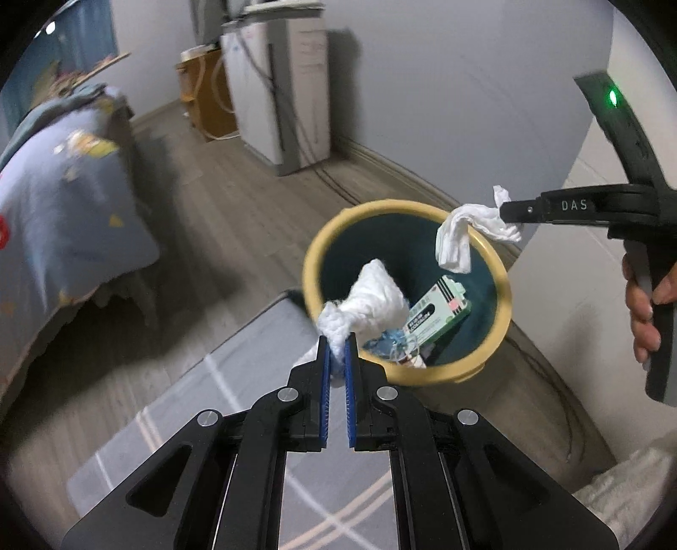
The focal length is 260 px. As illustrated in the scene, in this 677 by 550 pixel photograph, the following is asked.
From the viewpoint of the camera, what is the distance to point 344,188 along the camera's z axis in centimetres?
82.6

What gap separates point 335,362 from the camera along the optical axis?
0.373 ft

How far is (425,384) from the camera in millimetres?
225

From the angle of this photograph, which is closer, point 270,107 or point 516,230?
point 516,230

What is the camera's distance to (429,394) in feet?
1.493

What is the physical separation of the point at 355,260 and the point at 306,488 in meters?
0.313

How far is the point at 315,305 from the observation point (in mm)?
270

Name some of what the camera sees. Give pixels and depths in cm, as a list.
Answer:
- green box [440, 310]: 38.5 cm
- trash bin [499, 330]: 25.0 cm
- twisted white tissue [372, 302]: 14.6 cm
- rug [237, 381]: 25.4 cm

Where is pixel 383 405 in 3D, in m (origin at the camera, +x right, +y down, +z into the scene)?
(0.014, 0.038, 0.071)

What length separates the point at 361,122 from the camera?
786 millimetres

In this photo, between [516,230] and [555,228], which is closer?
[516,230]

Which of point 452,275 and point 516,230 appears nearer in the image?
point 516,230

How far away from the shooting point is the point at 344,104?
2.588 feet

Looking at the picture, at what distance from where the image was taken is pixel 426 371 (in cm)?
22.7

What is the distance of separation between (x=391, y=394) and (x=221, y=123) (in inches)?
58.62

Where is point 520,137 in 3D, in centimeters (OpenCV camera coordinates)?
(40.2, -31.5, 40.9)

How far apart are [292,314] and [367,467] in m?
0.190

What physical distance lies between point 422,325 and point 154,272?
673 mm
